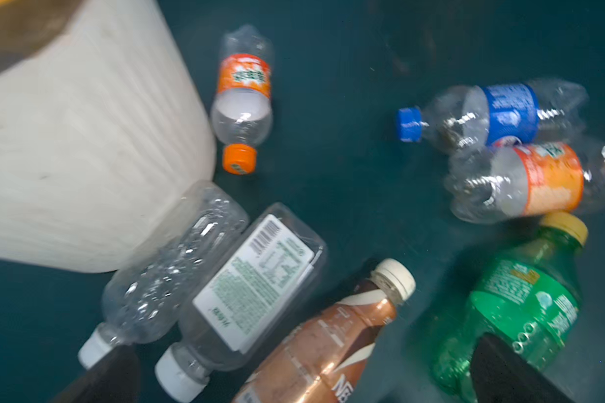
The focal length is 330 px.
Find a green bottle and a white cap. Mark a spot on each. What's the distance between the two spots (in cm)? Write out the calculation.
Green bottle: at (524, 302), depth ~ 22.1 cm
White cap: at (176, 383), depth ~ 24.0 cm
Gap in the image plane ~ 24.8 cm
Depth gap = 24.0 - 22.1 = 1.9 cm
Total distance = sqrt(gap in the image plane**2 + depth gap**2) = sqrt(24.8**2 + 1.9**2) = 24.9 cm
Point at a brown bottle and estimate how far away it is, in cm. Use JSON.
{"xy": [304, 380], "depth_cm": 22.3}
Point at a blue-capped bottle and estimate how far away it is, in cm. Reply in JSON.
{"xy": [527, 112], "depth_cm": 28.7}
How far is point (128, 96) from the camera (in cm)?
19.5
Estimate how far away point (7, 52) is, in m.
0.131
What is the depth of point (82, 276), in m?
0.318
